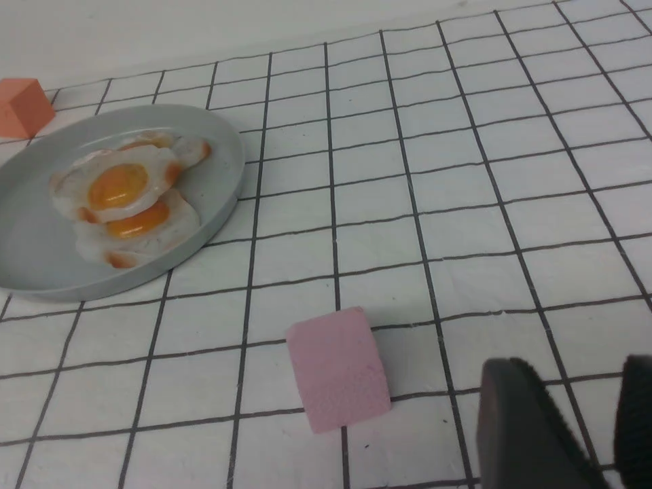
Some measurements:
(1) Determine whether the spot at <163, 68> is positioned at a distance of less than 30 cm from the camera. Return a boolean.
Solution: False
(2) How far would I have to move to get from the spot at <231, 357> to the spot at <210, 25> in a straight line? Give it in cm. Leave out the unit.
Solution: 35.1
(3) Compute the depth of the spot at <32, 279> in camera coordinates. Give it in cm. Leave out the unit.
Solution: 36.9
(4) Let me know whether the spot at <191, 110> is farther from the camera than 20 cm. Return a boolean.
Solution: True
